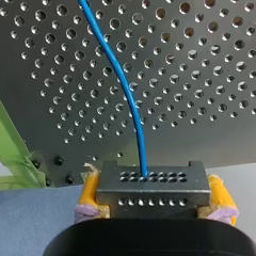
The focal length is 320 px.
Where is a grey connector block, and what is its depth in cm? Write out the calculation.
Position in the image: (152, 184)
Edge pixels: (97, 189), (209, 189)
Size in the image = 209 − 97 = 112 px
Actual size ≈ 3.9 cm
Distance from the camera = focal length × actual size / size in the image = 320 × 3.9 / 112 = 11.1 cm
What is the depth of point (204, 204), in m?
0.113
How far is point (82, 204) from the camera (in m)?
0.111
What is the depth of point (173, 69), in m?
0.291
